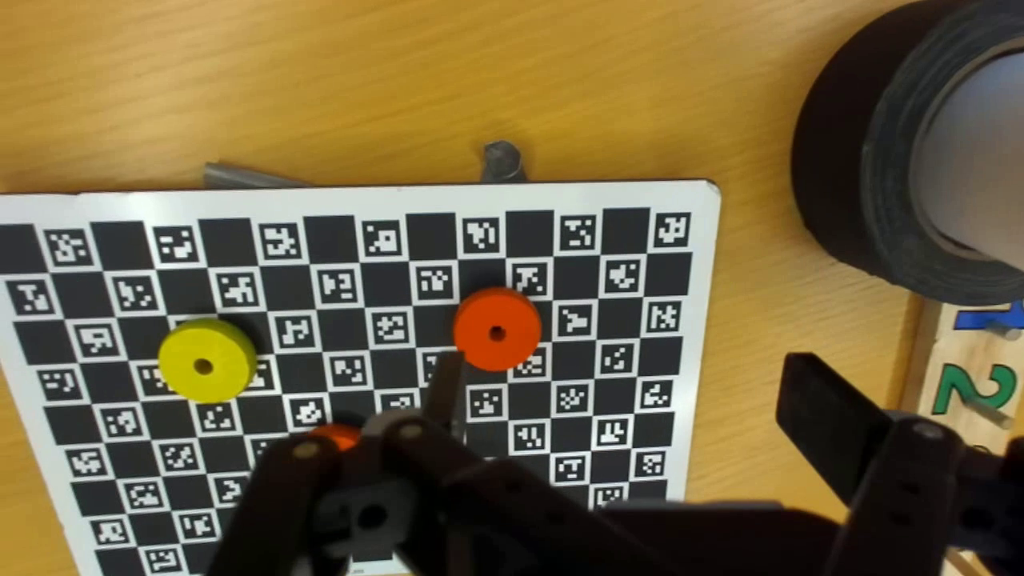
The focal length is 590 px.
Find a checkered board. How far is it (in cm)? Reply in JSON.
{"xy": [561, 197], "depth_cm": 23.6}
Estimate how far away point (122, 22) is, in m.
0.223
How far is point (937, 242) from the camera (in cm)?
22.5
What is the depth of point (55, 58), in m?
0.225
